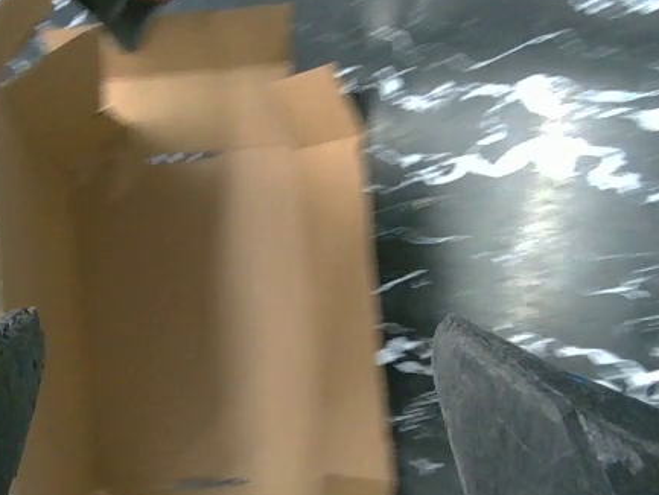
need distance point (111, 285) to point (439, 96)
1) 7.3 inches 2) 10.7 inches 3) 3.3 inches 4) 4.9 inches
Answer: 2
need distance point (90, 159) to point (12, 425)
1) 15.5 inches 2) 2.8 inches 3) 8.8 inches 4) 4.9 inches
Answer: 1
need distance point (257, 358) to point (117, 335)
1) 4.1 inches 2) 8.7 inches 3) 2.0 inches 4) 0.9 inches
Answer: 1
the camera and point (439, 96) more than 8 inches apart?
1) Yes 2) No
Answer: 1
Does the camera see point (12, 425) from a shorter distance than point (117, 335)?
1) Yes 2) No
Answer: 1
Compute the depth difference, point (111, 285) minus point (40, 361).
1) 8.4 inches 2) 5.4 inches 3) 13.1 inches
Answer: 3
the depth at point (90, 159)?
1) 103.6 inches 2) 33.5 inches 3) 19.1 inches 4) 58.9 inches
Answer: 3
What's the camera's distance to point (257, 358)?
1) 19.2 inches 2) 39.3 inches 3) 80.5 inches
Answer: 1
